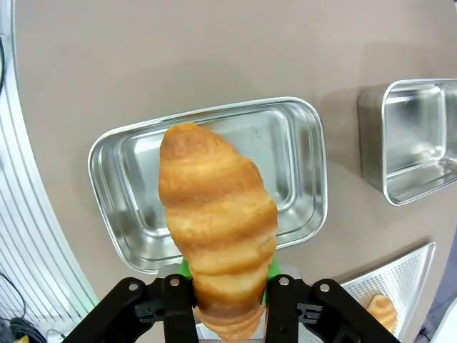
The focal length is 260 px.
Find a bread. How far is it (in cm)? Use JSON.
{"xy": [213, 228], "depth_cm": 10.0}
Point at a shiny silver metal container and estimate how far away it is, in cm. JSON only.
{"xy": [136, 215], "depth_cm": 24.3}
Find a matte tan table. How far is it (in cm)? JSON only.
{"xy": [178, 50], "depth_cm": 21.2}
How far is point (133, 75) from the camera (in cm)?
21.3
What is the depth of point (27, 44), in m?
0.182
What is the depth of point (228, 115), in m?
0.228
